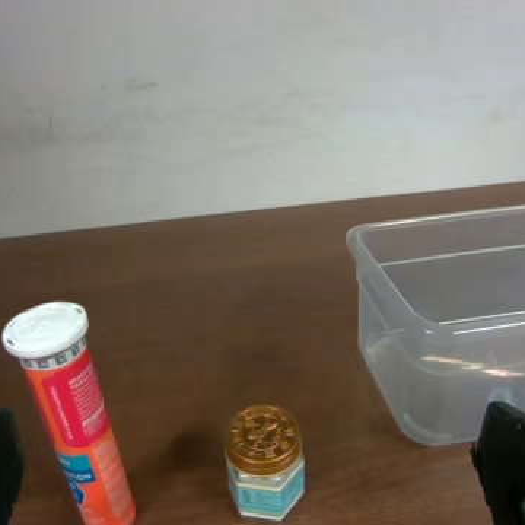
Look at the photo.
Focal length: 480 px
In the image, is the container at pixel (496,323) up or down from the small gold-lidded jar?
Answer:
up
In the direction the gripper is pointing, would moving 6 cm take the fingertips beyond the container at pixel (496,323)?
Answer:
no
Horizontal position check: is the container at pixel (496,323) right or left of the white cap at pixel (45,328) in the image?
Answer:
right
Taking the small gold-lidded jar as the fixed target, in which direction, right or left, must the white cap at pixel (45,328) travel within the frame?
Answer:
right
